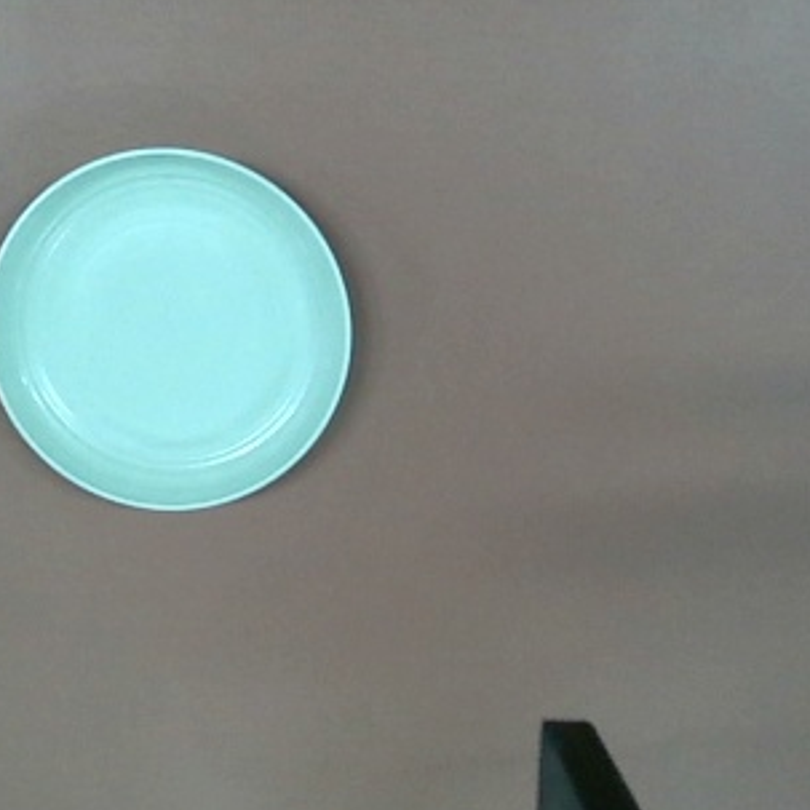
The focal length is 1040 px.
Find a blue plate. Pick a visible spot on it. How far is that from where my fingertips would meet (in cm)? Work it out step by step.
Where the fingertips would meet: at (246, 744), depth ≈ 16.4 cm
Blue plate: at (167, 298), depth ≈ 57.4 cm
Ahead = object depth − fingertip depth = 57.4 − 16.4 = 41.0 cm
Right of the fingertips ≈ -7.1 cm
Down from the fingertips ≈ -9.8 cm
Total distance = √(ahead² + right² + down²) = √(41.0² + (-7.1)² + (-9.8)²) = 42.7 cm
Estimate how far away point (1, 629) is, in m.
0.622
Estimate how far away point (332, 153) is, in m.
0.563
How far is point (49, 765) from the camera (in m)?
0.641
